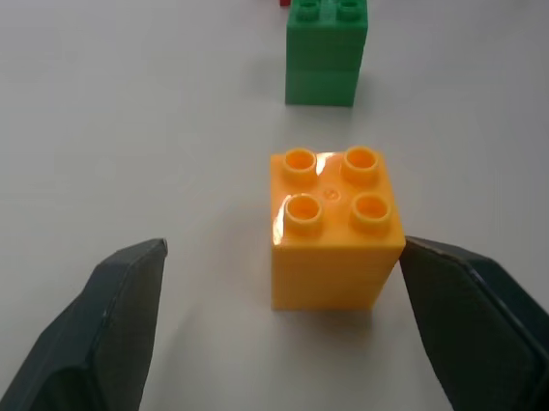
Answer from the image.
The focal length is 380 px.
Quick one: is the orange brick at (337, 230) under 6.1 cm wide?
(A) No
(B) Yes
B
wondering how long the orange brick at (337, 230) is
(A) 4.5 cm
(B) 8.9 cm
A
Tell me the distance between the camera and the orange brick at (337, 230).
(A) 18.2 cm
(B) 37.3 cm
(C) 4.3 cm
(D) 8.9 cm
D
